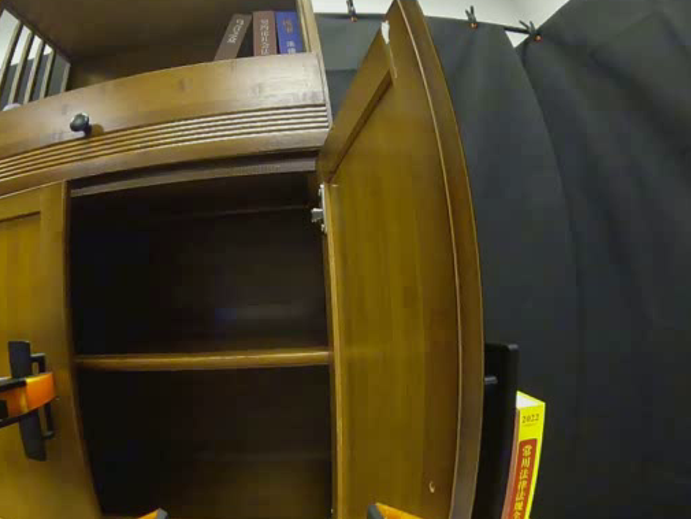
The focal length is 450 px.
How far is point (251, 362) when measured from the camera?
26.0cm

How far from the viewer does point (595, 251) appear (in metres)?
0.59

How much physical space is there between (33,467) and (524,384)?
0.58m

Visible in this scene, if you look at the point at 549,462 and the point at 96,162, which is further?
the point at 549,462

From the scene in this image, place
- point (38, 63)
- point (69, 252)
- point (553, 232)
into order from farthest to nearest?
point (553, 232) → point (38, 63) → point (69, 252)

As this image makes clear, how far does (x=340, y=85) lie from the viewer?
1.977 feet

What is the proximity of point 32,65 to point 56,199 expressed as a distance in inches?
15.19

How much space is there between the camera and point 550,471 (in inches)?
21.28

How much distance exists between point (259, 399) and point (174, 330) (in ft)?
0.47

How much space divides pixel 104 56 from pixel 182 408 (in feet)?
1.91

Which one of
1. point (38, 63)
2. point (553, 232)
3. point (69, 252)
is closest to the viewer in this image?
point (69, 252)

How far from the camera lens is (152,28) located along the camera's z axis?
47.9cm

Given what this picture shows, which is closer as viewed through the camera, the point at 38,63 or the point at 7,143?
the point at 7,143

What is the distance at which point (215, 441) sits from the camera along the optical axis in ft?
1.56

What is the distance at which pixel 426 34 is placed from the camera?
0.376 feet

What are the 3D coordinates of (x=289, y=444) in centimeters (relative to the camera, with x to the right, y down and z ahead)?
(-6.3, 26.0, 49.7)

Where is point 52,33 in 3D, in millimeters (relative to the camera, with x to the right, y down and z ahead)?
(-371, -373, 426)

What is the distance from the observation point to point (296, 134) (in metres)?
0.27

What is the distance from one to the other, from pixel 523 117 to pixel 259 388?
60.5 centimetres

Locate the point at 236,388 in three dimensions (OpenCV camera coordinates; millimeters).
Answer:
(-129, 175, 491)

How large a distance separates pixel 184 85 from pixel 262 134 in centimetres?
7.4

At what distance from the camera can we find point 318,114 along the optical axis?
271 millimetres

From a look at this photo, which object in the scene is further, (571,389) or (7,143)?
(571,389)
